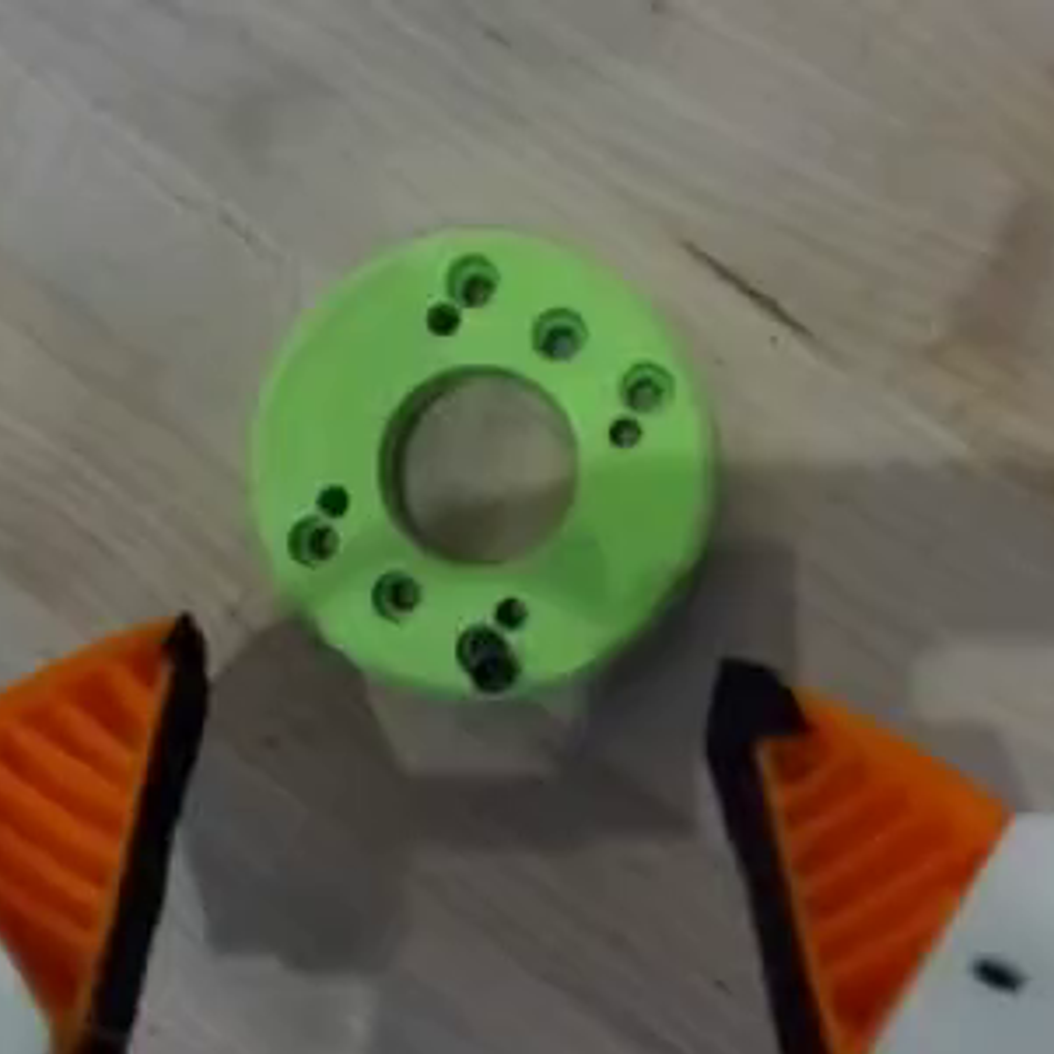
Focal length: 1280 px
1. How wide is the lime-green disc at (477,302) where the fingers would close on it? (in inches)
Probably around 3.3 inches.
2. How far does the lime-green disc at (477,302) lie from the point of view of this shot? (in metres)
Depth: 0.247 metres.
